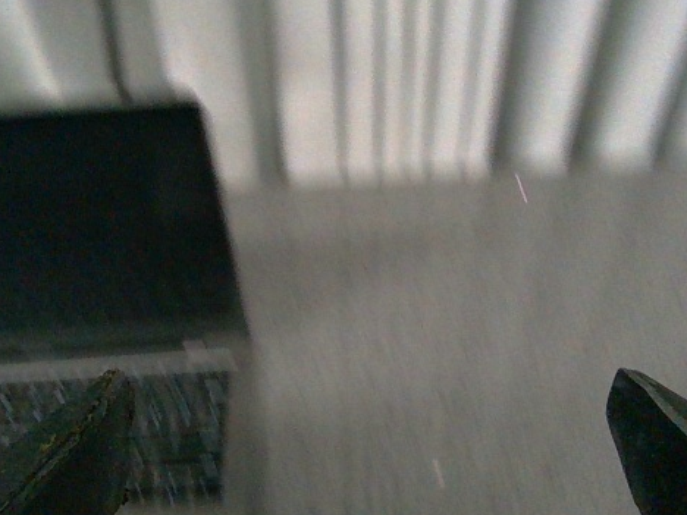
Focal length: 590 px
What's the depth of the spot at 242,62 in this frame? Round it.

53 cm

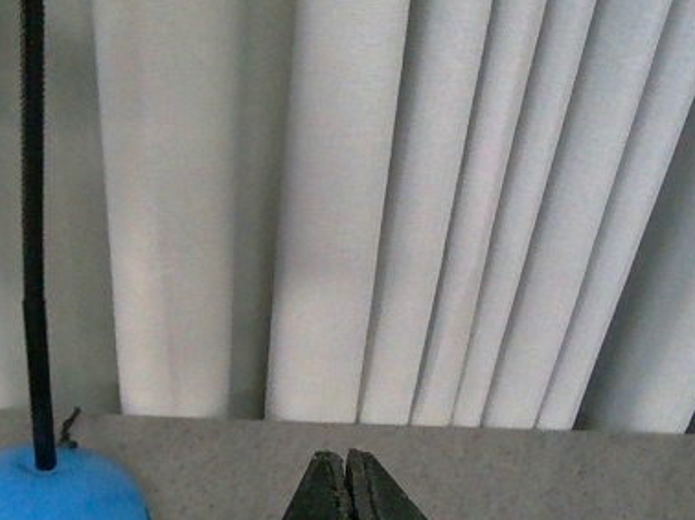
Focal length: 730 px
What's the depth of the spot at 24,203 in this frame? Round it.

32 cm

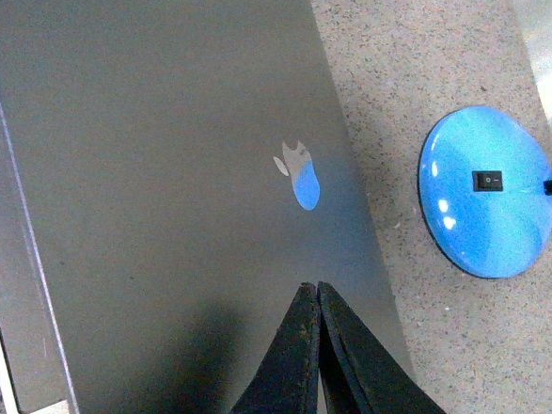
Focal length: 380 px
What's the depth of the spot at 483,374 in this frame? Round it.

28 cm

